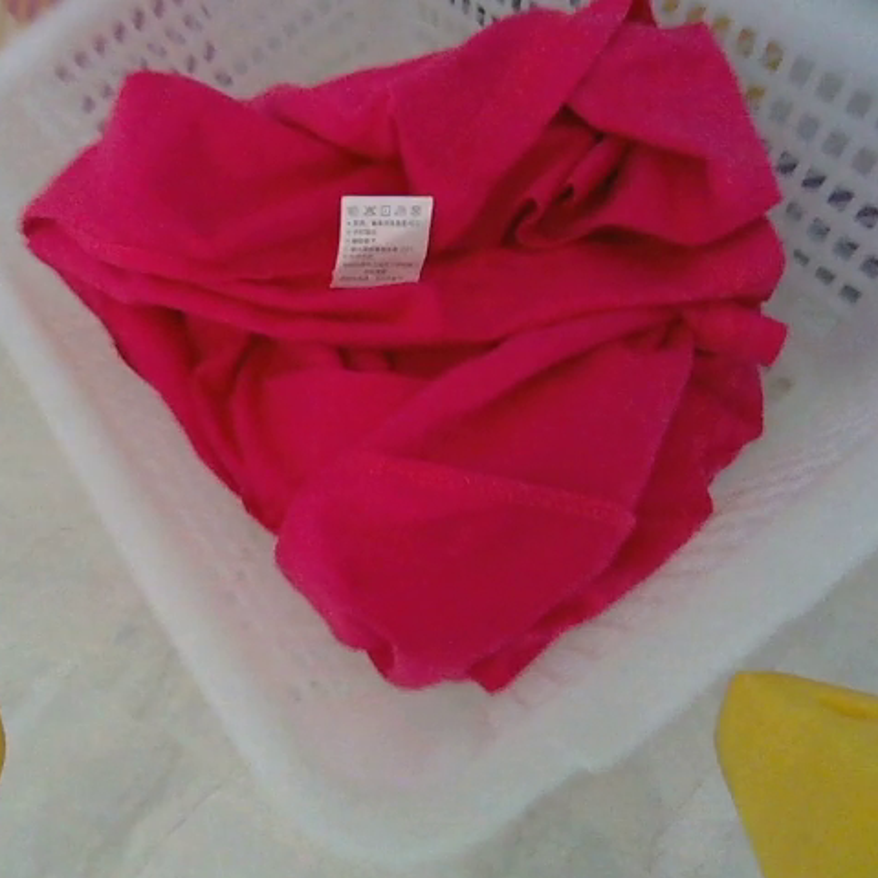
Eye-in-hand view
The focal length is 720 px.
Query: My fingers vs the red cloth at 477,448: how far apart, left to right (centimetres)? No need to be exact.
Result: right 3cm
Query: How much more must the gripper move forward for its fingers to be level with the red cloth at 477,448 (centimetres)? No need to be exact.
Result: roughly 11cm
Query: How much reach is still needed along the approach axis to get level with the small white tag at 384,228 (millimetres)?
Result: roughly 154mm
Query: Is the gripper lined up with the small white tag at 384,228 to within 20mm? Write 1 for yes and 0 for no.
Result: 0
